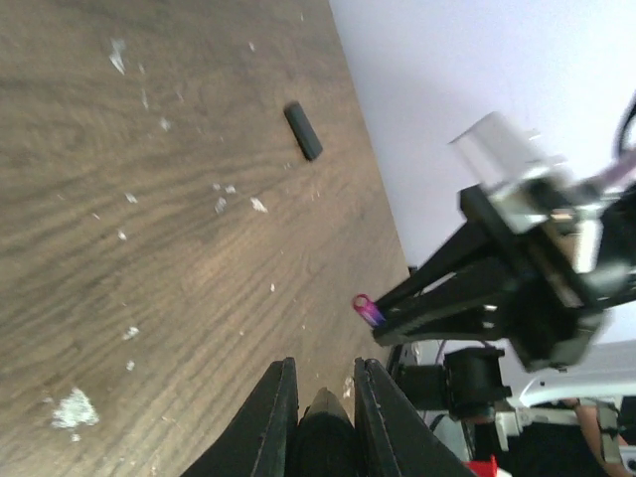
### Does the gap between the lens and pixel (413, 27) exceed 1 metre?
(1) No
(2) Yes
1

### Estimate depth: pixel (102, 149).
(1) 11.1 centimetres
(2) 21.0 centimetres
2

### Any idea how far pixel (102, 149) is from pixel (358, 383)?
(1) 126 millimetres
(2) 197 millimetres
2

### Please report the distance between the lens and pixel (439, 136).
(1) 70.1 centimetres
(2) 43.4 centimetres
1

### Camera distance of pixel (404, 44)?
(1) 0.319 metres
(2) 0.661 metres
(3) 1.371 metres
2

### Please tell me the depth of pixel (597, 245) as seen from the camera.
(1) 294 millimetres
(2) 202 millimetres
2

